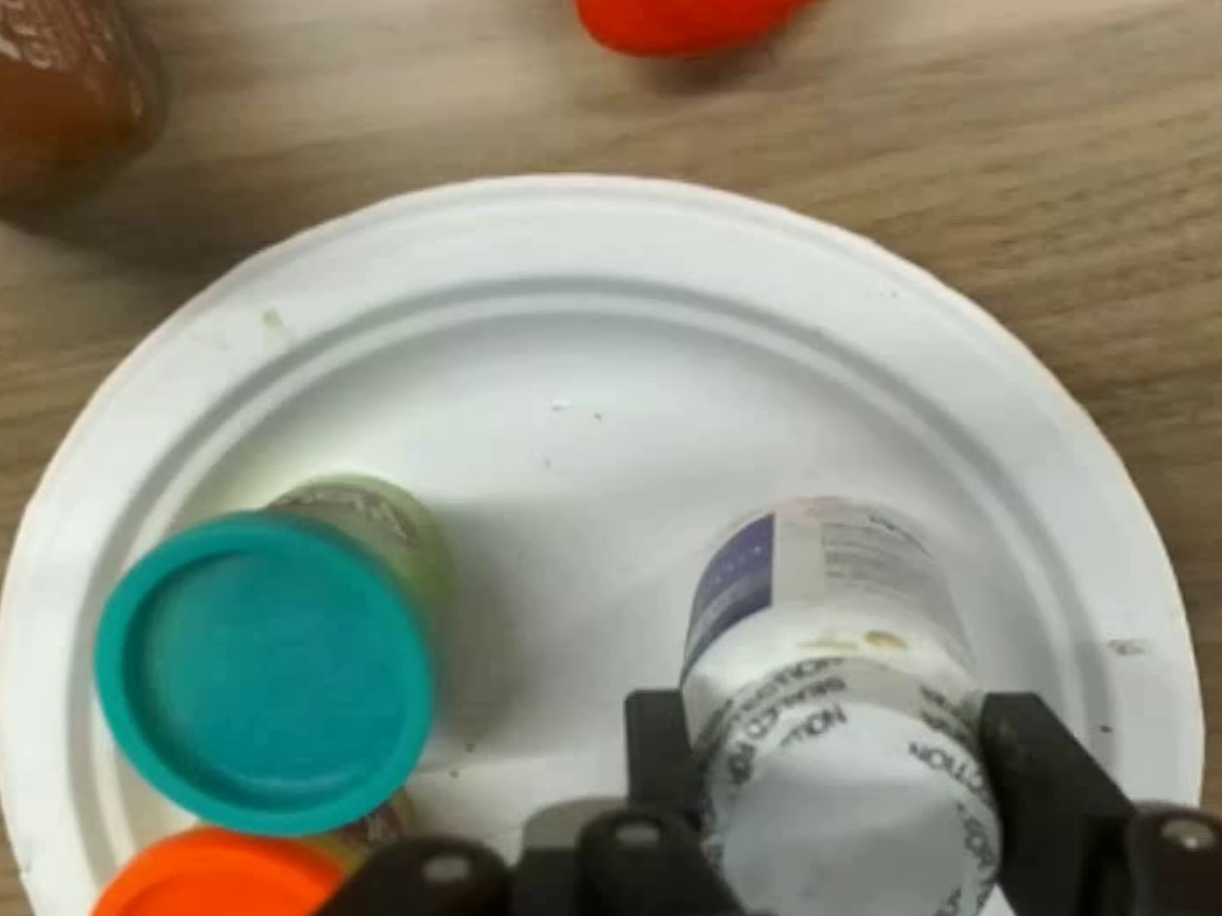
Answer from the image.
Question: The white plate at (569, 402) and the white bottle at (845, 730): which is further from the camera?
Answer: The more distant is the white plate.

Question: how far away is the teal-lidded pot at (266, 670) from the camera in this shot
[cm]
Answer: Its depth is about 19.1 cm.

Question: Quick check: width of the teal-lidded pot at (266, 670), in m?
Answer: Close to 0.051 m.

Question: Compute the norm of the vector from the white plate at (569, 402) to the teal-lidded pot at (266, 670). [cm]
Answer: Looks like 7.2 cm.

